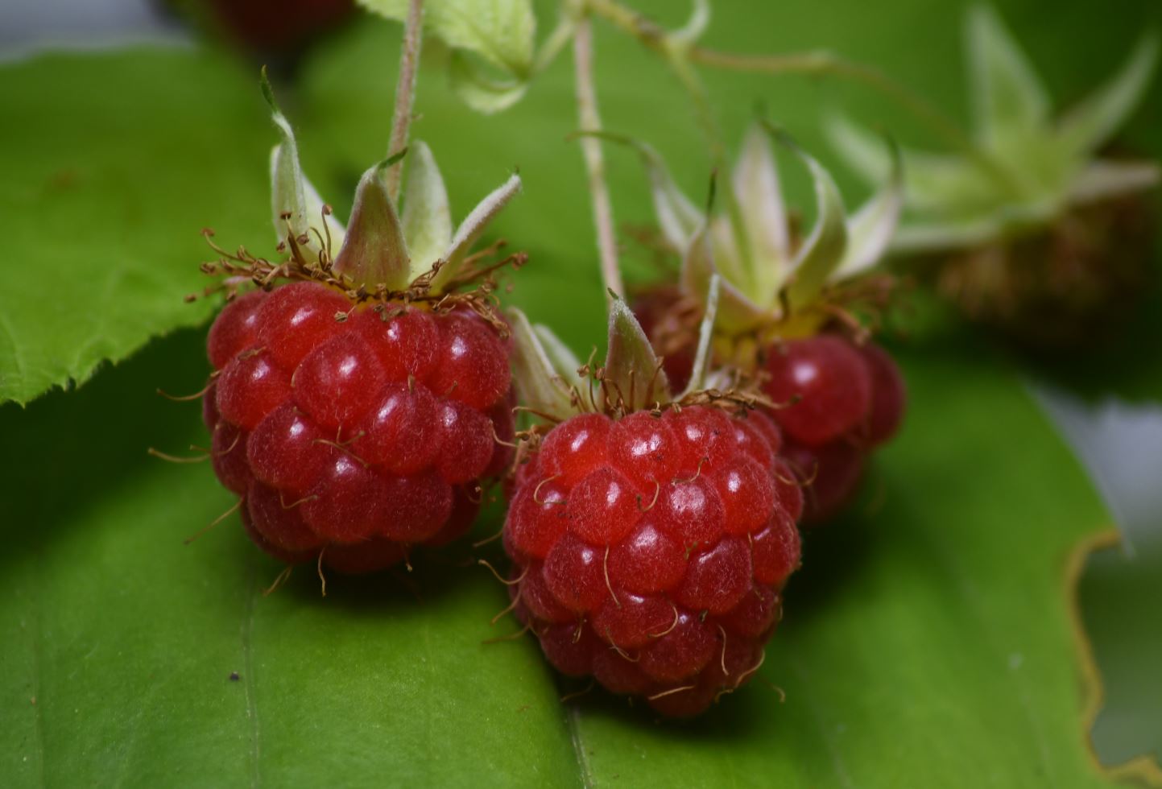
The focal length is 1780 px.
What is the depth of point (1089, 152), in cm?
13.3
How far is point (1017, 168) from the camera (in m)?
0.132
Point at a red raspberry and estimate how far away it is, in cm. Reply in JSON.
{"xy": [655, 550], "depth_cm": 8.6}
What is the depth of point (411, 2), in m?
0.094
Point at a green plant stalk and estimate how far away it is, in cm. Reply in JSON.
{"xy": [594, 157], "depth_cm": 10.0}
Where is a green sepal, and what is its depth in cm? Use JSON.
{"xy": [294, 188], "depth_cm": 8.9}
